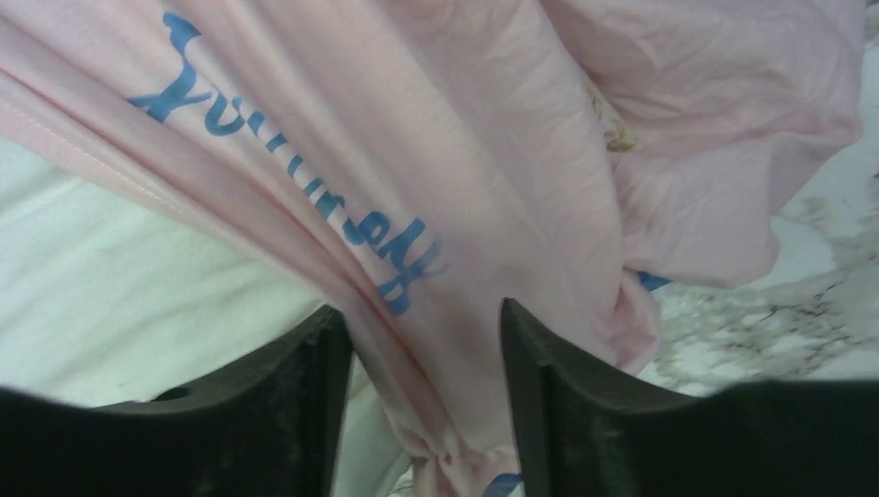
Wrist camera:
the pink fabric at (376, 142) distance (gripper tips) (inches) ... 2
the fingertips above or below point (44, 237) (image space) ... below
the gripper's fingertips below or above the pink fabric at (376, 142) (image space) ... below
